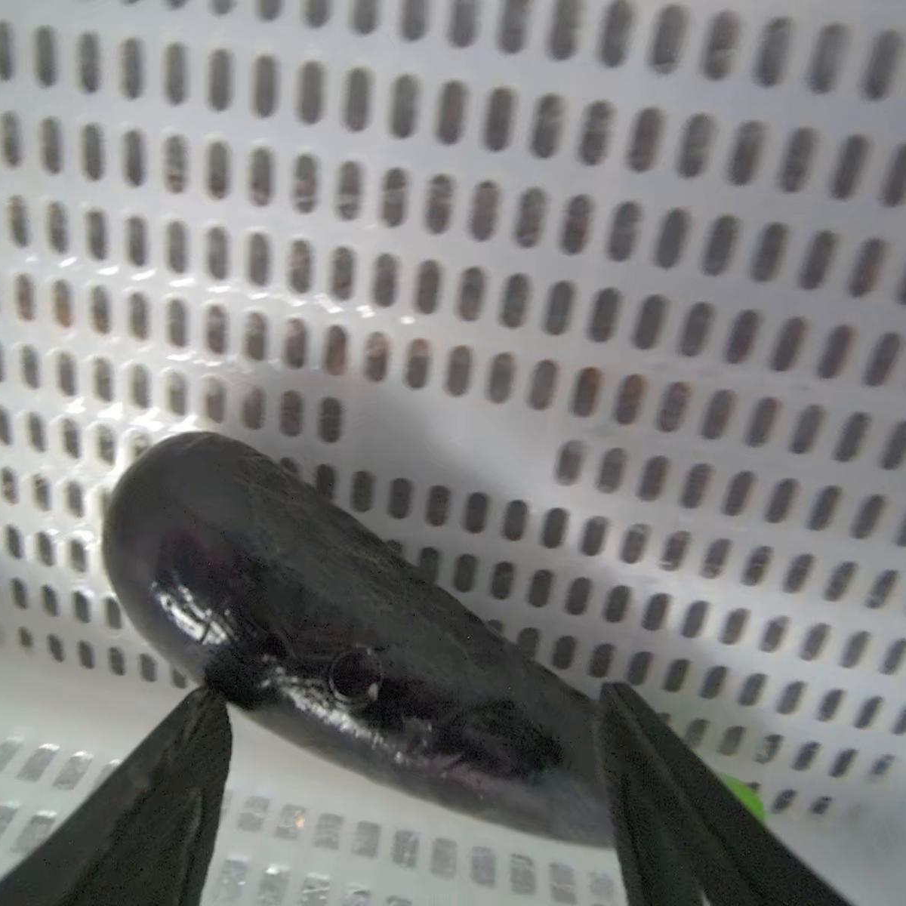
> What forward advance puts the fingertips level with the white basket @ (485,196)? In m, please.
0.055 meters more.
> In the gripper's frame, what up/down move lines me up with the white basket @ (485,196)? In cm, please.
It's 8.1 centimeters up in the gripper's frame.
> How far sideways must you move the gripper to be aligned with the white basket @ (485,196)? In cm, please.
Maybe 1.7 centimeters right.
